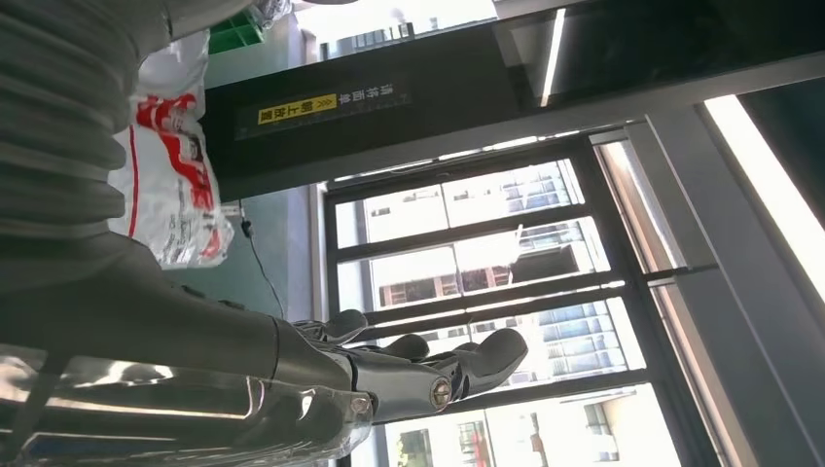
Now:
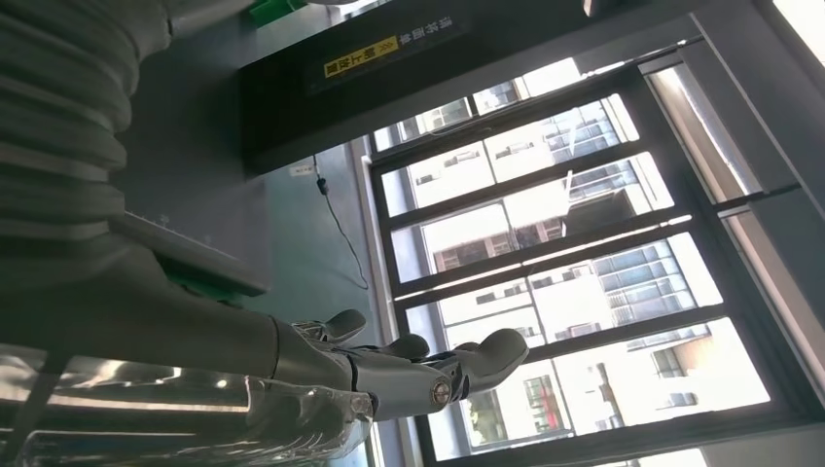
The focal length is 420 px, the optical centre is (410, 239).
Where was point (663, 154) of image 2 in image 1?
[604, 221]
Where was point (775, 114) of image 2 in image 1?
[702, 199]
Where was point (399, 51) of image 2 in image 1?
[336, 110]
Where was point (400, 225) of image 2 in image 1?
[348, 257]
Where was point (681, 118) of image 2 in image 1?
[624, 188]
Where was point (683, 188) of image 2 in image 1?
[619, 254]
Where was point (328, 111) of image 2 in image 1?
[254, 160]
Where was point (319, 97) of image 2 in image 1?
[248, 144]
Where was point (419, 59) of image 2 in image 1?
[355, 122]
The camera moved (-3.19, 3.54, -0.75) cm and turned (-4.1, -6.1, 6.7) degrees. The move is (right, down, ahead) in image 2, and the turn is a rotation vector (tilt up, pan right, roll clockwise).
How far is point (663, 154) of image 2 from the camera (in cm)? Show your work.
Same point in image 1: (604, 221)
Lens distortion: small
With the camera's turn undone = (604, 221) rotated by (4.1, 6.1, -6.7) degrees = (657, 162)
Parallax in y = 162 - 154 = 8 px, too small to triangulate
Depth ~ 184.0 cm
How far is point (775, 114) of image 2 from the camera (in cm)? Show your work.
Same point in image 1: (702, 199)
Lens distortion: small
With the camera's turn undone = (702, 199) rotated by (4.1, 6.1, -6.7) degrees = (769, 123)
Parallax in y = 123 - 114 = 9 px, too small to triangulate
Depth ~ 143.8 cm
